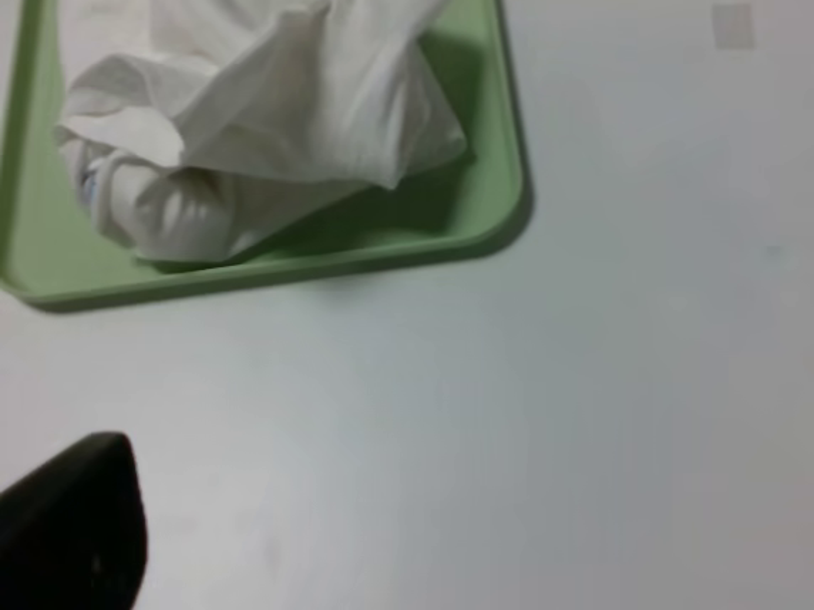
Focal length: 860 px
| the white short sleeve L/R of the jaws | Left. |
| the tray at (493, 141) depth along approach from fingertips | 31.4 centimetres. |
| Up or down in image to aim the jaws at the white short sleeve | Up. |
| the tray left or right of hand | Right. |
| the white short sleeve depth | 32.2 centimetres. |
